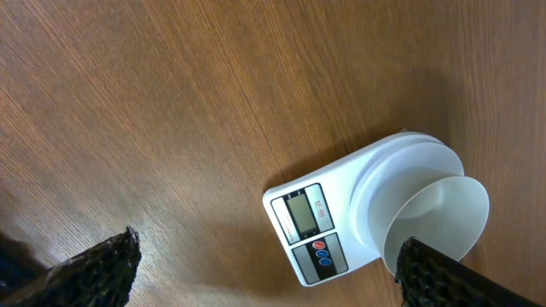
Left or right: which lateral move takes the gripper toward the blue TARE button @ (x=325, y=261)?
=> Right
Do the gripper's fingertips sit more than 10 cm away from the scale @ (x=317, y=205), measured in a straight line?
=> Yes
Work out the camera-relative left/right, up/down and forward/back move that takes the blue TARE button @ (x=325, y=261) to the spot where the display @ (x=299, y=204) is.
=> Left by 3.6 cm, up by 7.7 cm, back by 4.1 cm
